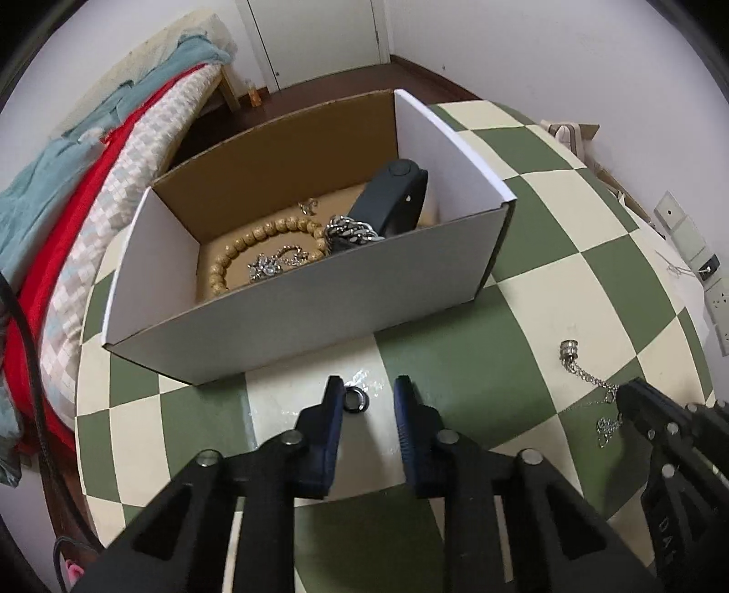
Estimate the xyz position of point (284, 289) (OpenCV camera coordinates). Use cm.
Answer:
(-2.8, -0.7, 9.0)

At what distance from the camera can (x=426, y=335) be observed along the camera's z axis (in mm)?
143

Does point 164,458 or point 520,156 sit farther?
point 520,156

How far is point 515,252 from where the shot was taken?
156 millimetres

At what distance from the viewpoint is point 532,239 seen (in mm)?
159

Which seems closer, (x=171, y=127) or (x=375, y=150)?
(x=375, y=150)

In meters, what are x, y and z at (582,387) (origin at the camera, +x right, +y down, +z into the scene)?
(0.118, 0.042, 0.115)

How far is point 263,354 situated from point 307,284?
2.36 inches

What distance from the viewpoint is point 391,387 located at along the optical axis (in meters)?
0.133

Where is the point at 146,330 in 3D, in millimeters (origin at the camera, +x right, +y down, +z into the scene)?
(-87, 8, 84)

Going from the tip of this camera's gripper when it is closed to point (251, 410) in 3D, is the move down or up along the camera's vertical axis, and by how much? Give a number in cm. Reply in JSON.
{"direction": "down", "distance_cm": 2.0}

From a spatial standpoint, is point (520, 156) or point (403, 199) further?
point (520, 156)

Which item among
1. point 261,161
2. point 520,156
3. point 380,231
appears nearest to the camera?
point 380,231

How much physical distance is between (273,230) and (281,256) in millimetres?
22

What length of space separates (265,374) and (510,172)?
235mm

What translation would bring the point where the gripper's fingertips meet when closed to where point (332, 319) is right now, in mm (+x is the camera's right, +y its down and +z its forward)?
(-15, -31, -10)

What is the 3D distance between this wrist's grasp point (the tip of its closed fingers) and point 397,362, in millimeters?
19

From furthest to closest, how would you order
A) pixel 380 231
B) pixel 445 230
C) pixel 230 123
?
1. pixel 230 123
2. pixel 380 231
3. pixel 445 230

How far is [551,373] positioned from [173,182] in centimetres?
26.0

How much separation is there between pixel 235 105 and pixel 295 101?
561 millimetres

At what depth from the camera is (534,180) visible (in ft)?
0.600

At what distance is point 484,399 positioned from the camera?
12.4 centimetres

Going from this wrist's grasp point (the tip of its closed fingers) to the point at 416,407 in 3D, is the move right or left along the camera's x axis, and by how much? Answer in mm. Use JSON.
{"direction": "right", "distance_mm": 18}

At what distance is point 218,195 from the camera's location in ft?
0.545

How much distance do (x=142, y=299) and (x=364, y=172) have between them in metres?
0.170

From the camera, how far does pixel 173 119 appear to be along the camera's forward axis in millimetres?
546

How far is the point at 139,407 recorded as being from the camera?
14.5 cm
